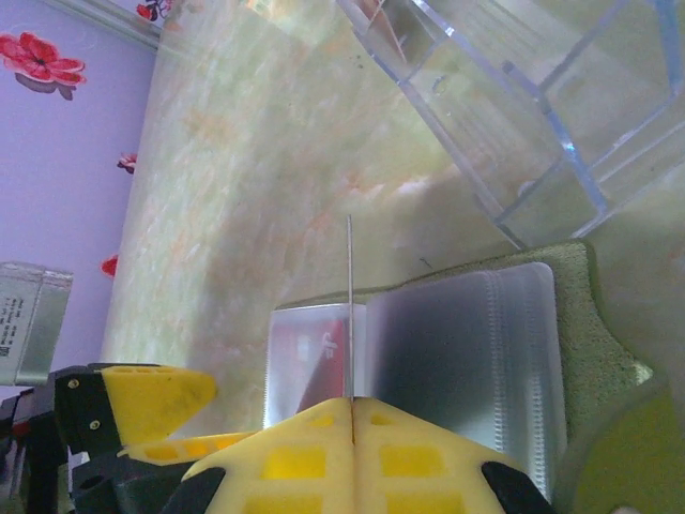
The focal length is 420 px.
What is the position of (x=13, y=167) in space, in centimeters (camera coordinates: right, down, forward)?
(-47.0, -12.7, 58.3)

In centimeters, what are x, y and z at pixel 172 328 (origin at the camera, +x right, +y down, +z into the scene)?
(-14.3, 5.8, 34.3)

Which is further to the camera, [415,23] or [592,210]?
[415,23]

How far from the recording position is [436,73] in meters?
0.16

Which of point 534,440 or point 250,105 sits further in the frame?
point 250,105

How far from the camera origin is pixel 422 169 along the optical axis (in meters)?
0.16

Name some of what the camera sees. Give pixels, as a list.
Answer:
- clear plastic structure [515,95]
- thin dark credit card [350,312]

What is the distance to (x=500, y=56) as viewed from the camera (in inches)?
5.54

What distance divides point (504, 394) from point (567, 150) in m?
0.07

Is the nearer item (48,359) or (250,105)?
(48,359)

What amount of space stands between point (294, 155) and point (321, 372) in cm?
12.9

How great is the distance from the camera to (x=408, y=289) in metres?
0.14

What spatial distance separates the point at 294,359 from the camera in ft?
0.59

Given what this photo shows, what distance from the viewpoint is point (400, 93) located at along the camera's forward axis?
17.7cm

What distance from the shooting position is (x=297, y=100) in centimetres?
25.0

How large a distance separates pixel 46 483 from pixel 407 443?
166 millimetres

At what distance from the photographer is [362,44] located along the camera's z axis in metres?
0.21

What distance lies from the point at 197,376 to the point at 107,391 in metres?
0.05
